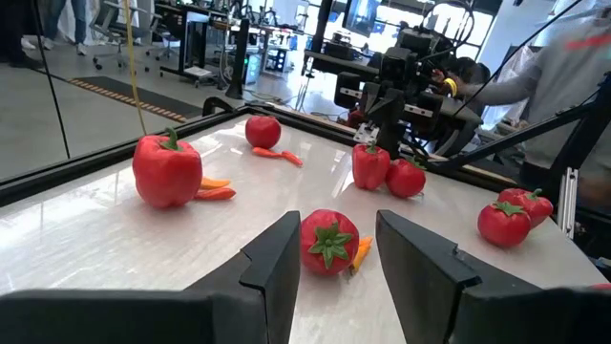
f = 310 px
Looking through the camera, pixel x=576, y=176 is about 62.7 cm away.
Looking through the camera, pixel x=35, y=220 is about 30.5 cm away.
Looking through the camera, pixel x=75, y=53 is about 427.5 cm away.
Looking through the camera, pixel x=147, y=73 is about 436.2 cm away.
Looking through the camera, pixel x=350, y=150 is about 71.6 cm away.
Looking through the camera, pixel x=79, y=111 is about 271.0 cm away.
